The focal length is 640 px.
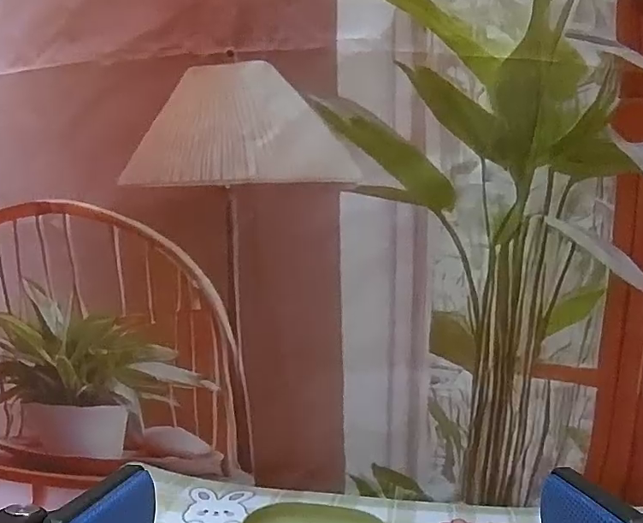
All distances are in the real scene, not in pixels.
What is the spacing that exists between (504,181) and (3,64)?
0.539 metres

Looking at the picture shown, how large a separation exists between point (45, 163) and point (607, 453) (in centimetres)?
70.5

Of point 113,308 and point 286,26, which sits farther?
point 113,308

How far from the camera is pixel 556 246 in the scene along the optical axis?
621 mm

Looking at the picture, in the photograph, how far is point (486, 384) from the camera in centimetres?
67.2

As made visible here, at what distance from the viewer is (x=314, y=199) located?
2.071ft

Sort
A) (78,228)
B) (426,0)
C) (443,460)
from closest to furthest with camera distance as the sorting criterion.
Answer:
1. (426,0)
2. (78,228)
3. (443,460)

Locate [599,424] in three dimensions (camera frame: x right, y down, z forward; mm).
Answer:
(315, 181, 657)

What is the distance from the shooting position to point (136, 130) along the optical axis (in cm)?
62.0

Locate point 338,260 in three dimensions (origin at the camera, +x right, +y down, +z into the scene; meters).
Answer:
(0.017, -0.001, 0.649)

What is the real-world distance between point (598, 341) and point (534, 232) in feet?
0.467

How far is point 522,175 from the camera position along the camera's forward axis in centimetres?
60.7

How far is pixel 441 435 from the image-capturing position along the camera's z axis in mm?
699

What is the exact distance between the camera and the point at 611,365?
642mm

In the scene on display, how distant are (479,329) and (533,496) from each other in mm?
230

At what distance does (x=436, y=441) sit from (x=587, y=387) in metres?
0.184

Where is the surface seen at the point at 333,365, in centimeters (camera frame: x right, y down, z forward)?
(1.2, 11.3, 68.9)

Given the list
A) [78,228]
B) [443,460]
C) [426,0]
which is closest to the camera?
[426,0]

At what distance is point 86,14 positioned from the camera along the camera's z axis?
59.3 centimetres

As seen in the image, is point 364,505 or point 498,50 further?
point 364,505

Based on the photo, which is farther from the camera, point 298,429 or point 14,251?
point 298,429

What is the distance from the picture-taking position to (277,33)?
58.9 cm

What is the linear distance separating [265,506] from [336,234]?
11.11 inches
